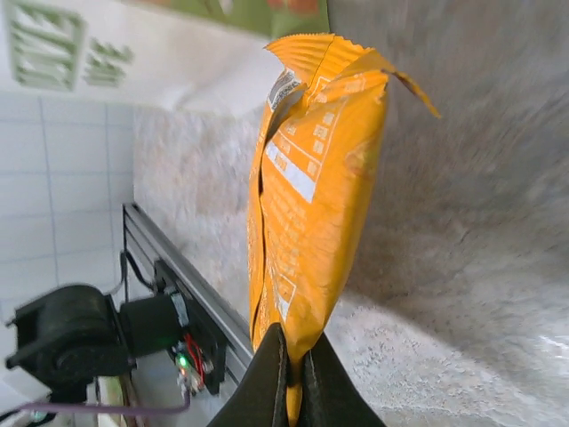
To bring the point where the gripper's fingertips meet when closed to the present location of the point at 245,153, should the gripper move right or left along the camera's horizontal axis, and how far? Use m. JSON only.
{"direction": "left", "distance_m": 0.034}

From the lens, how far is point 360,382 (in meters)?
0.19

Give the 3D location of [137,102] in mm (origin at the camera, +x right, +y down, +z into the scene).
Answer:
(-93, -69, 214)

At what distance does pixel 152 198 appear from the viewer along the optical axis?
0.49m

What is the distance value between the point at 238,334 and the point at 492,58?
26.6 centimetres

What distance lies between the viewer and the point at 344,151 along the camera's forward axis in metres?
0.07

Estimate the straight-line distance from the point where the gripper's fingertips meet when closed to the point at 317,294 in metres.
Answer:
0.03

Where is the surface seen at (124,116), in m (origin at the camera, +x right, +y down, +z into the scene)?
(-0.279, -0.166, 0.592)

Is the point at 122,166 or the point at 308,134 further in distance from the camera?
the point at 122,166

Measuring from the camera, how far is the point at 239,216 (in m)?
0.28

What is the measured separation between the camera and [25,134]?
517mm

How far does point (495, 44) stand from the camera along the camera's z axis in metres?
0.12

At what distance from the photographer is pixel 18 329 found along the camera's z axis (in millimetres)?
307

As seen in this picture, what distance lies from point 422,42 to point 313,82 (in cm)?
7.4

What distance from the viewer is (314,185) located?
73mm

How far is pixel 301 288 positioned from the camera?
74 mm

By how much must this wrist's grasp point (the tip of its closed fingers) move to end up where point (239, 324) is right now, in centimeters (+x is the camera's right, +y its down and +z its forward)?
(-4.4, 6.1, 20.8)

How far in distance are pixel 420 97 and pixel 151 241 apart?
1.485ft

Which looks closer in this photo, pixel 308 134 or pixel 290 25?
pixel 308 134

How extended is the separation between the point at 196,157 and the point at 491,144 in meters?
0.28

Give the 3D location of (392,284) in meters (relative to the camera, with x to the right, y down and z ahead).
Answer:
(0.050, 0.033, 0.165)

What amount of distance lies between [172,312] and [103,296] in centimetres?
7.1

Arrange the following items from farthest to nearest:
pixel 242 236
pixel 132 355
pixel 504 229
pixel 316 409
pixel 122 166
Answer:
pixel 122 166, pixel 132 355, pixel 242 236, pixel 504 229, pixel 316 409

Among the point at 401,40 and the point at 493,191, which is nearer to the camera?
the point at 493,191

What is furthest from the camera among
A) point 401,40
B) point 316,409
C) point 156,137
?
point 156,137

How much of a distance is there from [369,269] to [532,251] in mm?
74

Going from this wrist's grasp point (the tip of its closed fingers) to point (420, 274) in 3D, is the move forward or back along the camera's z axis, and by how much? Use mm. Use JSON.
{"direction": "forward", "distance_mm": 57}
